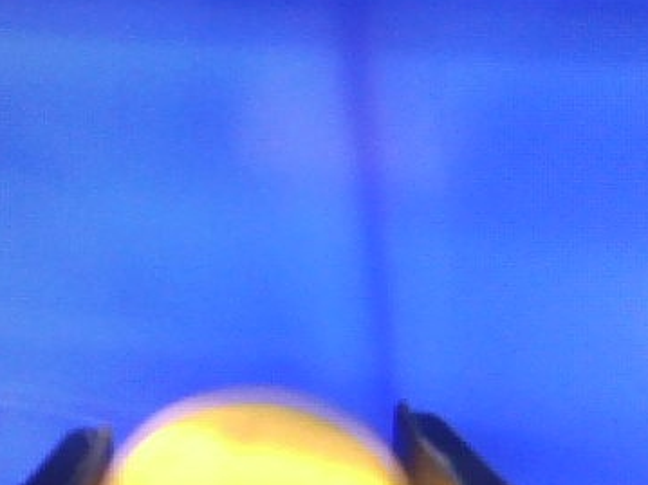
Where along the depth axis is the spot at [506, 100], counting from the camera? (Unit: millimeters)
Answer: 93
Need the farther of the spot at [428, 383] and the spot at [610, 197] from the camera.
Answer: spot at [428, 383]
Let me know the depth of the spot at [156, 444]. (Unit: millimeters)
Answer: 96
Work out how far the spot at [107, 265] is from the camera's viewpoint. (Unit: millimeters)
Answer: 142
Please report the distance between the lens and the spot at [585, 141]. (Unit: millimeters)
Answer: 97
Measure the spot at [120, 101] to the spot at [428, 383], straight line. (Unit: millimeters)
Answer: 78
What distance separates the spot at [120, 101] from the camera? (Unit: millimeters)
Answer: 103
